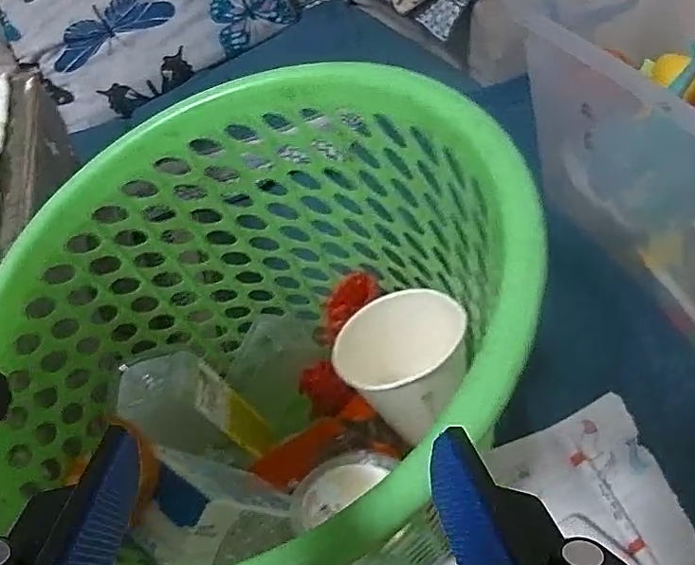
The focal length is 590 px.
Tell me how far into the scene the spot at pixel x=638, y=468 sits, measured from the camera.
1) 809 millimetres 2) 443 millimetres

2

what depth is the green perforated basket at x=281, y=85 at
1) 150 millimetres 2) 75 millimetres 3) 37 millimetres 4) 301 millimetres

4

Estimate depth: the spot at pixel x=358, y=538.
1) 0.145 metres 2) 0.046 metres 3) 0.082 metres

1

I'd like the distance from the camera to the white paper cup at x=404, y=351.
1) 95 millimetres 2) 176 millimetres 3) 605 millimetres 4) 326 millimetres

4

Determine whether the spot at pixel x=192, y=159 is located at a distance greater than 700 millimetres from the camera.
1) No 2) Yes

1

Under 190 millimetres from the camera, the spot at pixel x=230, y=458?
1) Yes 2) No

2

